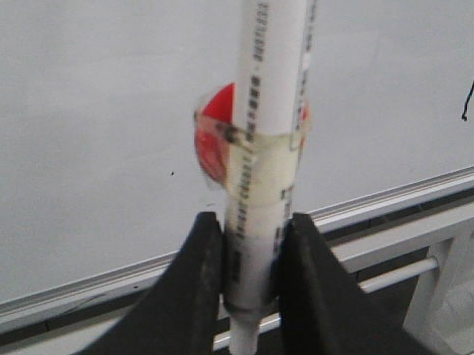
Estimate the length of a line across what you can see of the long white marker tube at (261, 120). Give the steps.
Physical size ≈ 1.4 cm
Endpoints: (233, 118), (300, 124)
Size in the image = √((300 - 233)² + (124 - 118)²) = 67 px
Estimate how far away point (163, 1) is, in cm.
20.9
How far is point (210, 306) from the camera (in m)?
0.08
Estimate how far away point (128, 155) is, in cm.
24.2
